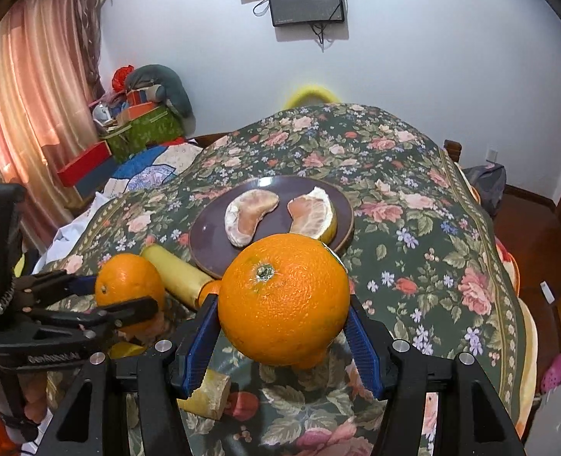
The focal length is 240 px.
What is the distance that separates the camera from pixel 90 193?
2.802 feet

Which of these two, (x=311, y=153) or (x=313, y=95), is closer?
(x=311, y=153)

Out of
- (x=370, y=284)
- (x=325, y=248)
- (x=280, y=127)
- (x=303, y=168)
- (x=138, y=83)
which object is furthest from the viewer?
(x=138, y=83)

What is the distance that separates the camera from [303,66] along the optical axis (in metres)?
1.17

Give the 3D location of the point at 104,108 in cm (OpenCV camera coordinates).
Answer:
(-136.9, -96.1, 130.4)

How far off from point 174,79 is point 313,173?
58.76 inches

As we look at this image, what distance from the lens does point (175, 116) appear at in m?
1.52

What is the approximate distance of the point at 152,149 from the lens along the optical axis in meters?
1.01

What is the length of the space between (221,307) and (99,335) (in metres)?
0.08

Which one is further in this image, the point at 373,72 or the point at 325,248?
the point at 373,72

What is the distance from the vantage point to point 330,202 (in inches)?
10.43

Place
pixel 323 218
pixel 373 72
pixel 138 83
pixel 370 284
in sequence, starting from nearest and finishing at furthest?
pixel 370 284, pixel 323 218, pixel 373 72, pixel 138 83

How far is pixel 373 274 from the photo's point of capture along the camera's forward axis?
0.21 metres

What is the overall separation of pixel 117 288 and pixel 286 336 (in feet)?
0.44

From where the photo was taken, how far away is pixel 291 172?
17.62 inches

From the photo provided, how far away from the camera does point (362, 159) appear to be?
0.43 metres

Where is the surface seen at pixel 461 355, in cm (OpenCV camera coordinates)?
(6.6, 4.5, 5.8)

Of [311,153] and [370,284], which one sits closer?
[370,284]

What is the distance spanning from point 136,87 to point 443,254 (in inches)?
75.95

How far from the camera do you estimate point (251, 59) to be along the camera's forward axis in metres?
1.20

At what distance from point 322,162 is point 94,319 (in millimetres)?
451

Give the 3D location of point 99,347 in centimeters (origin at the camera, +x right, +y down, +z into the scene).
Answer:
(-9.9, 6.3, 8.9)

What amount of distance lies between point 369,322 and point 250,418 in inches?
4.59
